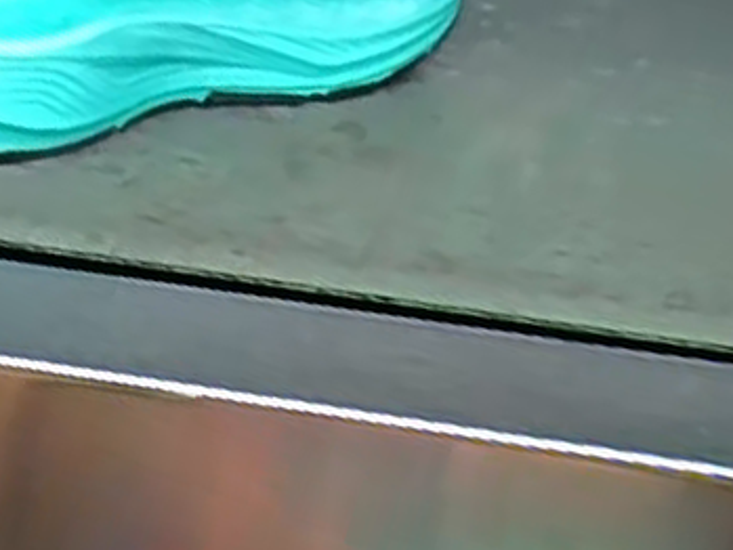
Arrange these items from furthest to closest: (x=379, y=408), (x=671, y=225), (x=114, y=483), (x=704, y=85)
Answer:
1. (x=114, y=483)
2. (x=704, y=85)
3. (x=671, y=225)
4. (x=379, y=408)

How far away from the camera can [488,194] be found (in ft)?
1.29

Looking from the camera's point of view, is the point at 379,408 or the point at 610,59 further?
the point at 610,59

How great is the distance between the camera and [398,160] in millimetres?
408

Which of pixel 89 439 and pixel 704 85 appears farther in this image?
pixel 89 439

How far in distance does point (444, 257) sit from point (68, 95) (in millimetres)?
111

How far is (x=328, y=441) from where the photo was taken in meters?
0.56

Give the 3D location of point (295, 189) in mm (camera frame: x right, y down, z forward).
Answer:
(-19, -23, 385)

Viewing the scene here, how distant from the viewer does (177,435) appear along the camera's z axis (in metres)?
0.60

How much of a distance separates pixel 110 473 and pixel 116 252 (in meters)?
0.28

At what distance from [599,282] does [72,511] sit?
33.2 centimetres

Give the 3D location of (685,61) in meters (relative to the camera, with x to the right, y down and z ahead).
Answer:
(0.108, -0.072, 0.511)

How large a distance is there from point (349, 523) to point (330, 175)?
0.21 metres

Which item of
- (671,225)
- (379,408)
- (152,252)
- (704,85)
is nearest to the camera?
(379,408)

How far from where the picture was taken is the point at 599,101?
0.47 m

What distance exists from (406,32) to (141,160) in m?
0.11

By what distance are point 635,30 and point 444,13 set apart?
3.68 inches

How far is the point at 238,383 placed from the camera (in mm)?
290

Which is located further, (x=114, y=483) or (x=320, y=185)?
(x=114, y=483)

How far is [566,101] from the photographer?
18.33 inches

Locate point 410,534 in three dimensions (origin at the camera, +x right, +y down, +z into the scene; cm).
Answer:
(1.7, 10.2, 56.8)

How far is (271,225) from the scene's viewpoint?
366 mm

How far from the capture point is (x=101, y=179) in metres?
0.38
